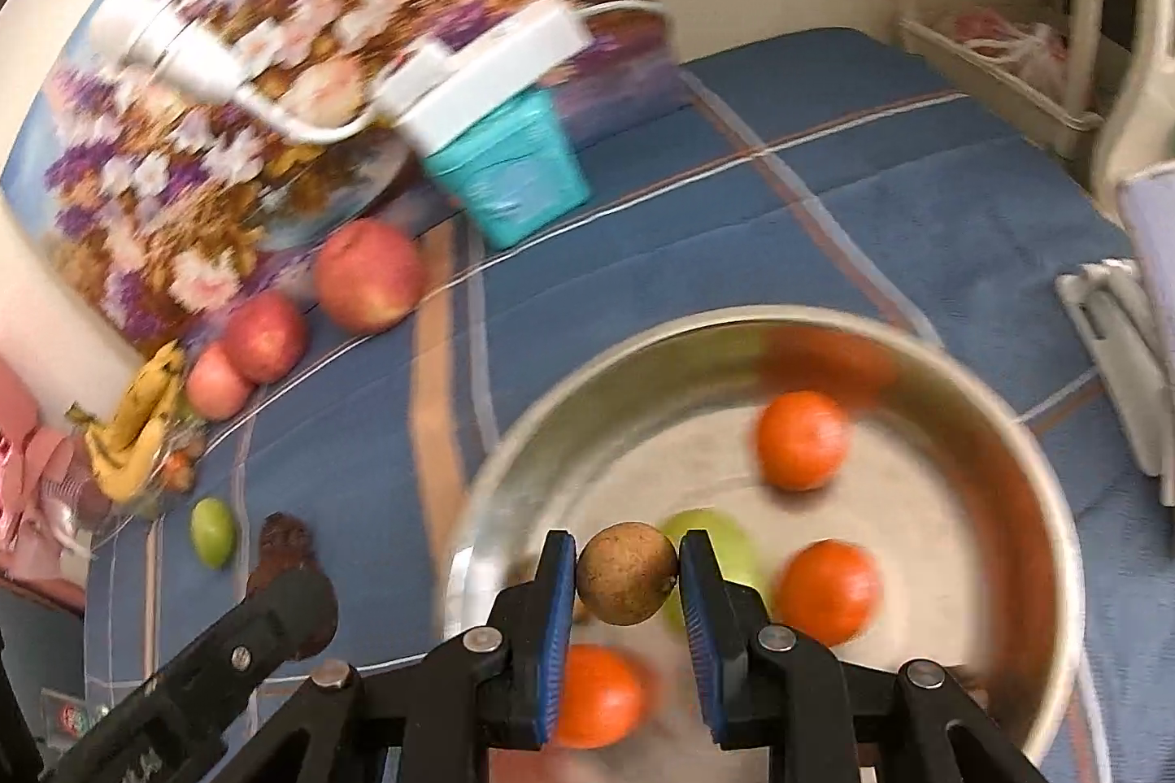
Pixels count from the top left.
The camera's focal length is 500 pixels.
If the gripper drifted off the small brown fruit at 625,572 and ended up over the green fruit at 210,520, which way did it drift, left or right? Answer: Left.
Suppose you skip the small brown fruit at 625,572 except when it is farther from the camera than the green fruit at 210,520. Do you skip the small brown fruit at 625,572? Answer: Yes.
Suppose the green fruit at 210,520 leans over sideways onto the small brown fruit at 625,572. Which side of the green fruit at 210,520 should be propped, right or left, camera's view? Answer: Right.
